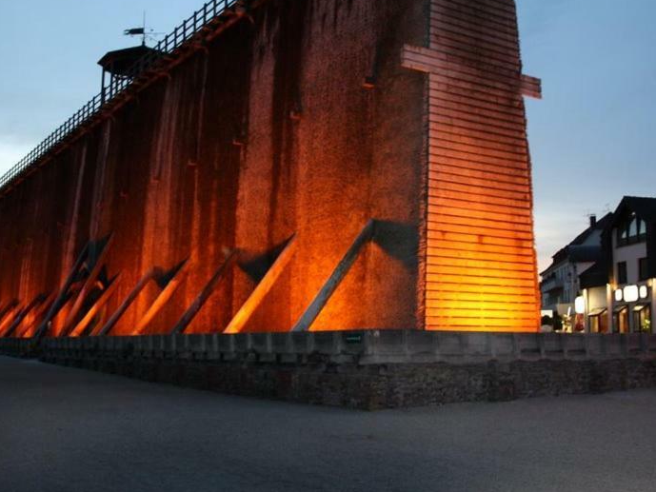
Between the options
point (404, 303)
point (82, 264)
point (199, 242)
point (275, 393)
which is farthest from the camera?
point (82, 264)

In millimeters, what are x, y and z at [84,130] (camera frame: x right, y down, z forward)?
(-13524, -6392, 41130)

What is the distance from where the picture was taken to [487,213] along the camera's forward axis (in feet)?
58.8

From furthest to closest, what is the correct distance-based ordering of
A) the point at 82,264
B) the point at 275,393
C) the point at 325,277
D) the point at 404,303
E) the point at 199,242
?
the point at 82,264 > the point at 199,242 > the point at 325,277 > the point at 404,303 > the point at 275,393

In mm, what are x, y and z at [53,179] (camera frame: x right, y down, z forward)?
(-17188, -4177, 46442)

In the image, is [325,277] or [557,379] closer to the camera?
[557,379]

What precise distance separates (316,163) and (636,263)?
24650mm

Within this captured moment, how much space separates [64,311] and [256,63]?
59.4 ft

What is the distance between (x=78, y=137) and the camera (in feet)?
139

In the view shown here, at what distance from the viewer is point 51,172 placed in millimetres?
46986

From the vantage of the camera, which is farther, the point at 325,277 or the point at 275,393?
the point at 325,277

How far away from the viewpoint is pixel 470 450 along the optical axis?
883 centimetres

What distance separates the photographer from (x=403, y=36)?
18893mm

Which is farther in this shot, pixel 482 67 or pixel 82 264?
pixel 82 264

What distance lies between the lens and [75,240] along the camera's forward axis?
4031 centimetres

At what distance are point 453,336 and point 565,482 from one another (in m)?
6.39

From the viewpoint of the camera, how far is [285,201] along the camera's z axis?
22.9 meters

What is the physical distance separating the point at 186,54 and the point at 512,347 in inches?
841

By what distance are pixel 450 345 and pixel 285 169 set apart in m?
11.1

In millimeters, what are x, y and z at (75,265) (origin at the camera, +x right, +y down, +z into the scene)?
(-12574, 949, 37024)

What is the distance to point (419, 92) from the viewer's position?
1772 cm

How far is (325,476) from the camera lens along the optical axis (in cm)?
727

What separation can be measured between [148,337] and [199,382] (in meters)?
3.76
